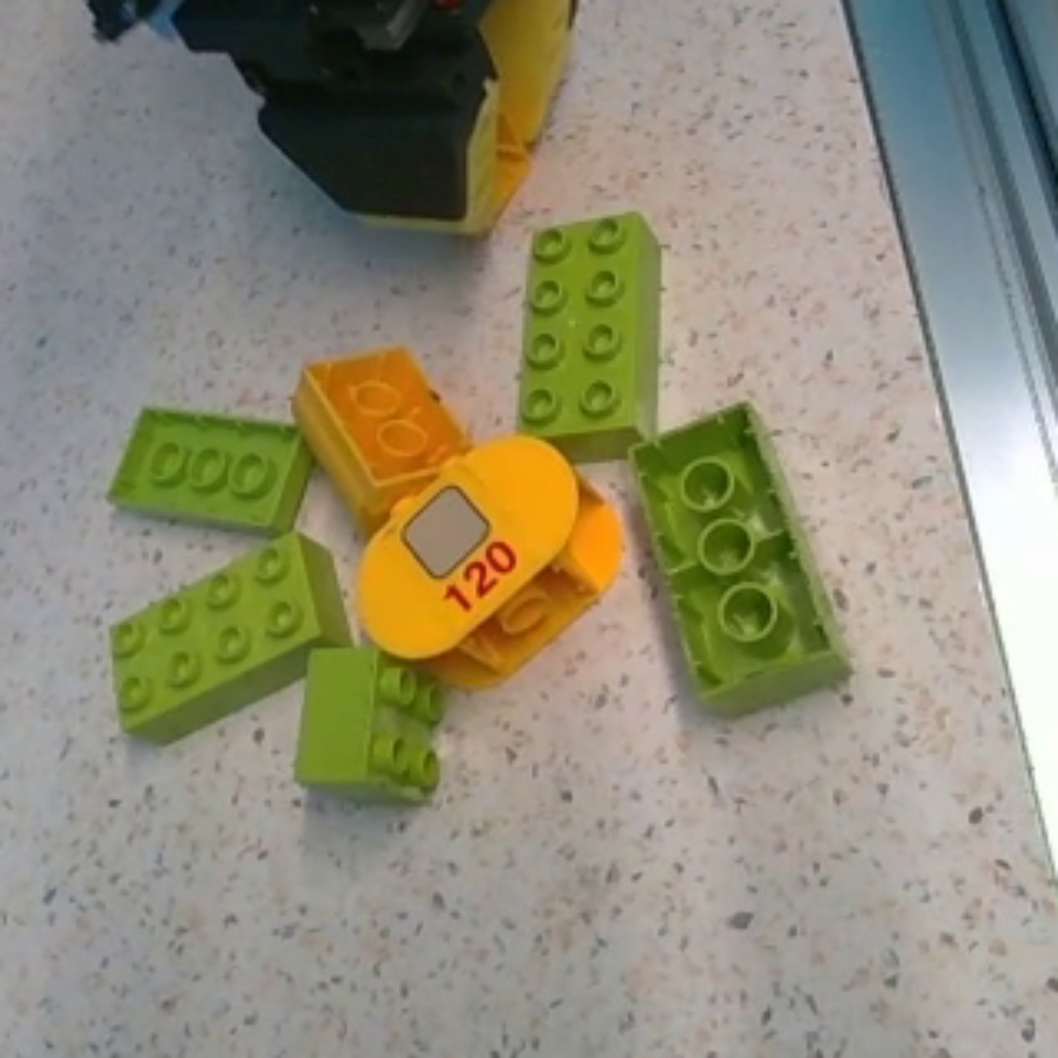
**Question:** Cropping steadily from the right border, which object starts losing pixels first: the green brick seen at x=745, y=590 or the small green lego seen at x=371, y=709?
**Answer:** the green brick

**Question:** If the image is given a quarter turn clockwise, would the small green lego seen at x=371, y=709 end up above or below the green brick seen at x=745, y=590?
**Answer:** above

